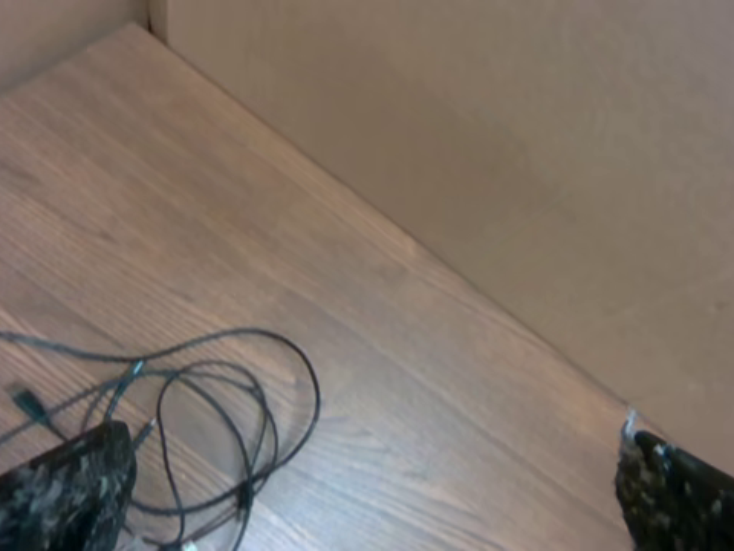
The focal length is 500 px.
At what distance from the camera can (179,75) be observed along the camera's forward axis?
67.3 cm

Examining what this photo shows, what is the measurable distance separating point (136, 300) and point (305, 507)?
0.929ft

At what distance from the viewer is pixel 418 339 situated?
63.7cm

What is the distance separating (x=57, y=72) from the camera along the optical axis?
24.26 inches

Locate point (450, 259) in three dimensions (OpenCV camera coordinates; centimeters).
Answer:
(11.6, -2.2, 68.7)

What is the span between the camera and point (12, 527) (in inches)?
2.62

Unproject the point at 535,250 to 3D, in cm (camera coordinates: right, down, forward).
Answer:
(20.4, -3.0, 59.1)

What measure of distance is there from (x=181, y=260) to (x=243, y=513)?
11.05 inches

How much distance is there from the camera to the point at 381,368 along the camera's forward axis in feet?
1.98

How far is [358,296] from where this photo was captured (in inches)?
24.89

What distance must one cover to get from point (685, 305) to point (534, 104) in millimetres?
279

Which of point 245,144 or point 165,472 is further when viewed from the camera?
point 245,144

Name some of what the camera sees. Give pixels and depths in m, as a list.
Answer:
- wall (578,182): 0.496 m

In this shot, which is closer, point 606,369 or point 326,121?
point 326,121

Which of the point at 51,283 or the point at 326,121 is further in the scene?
the point at 326,121

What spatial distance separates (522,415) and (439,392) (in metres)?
0.12

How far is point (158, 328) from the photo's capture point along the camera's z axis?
539mm

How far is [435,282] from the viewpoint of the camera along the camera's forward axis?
679 millimetres
